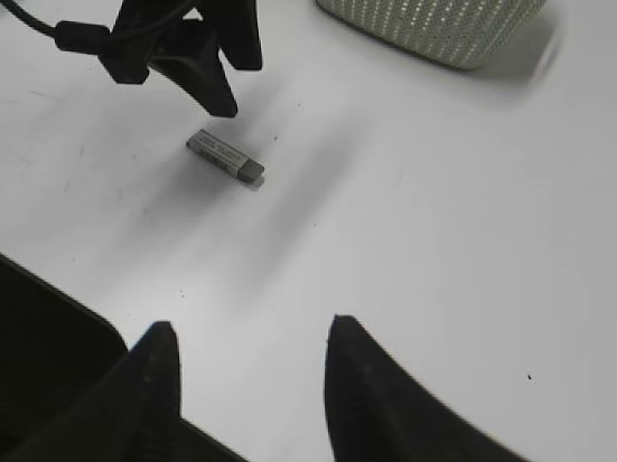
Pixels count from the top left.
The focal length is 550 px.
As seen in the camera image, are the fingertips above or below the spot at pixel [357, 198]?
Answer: below
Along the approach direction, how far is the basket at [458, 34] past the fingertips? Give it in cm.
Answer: 36.3
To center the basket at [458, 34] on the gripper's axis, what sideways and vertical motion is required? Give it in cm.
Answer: right by 16.7; up by 4.6
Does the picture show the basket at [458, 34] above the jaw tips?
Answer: yes
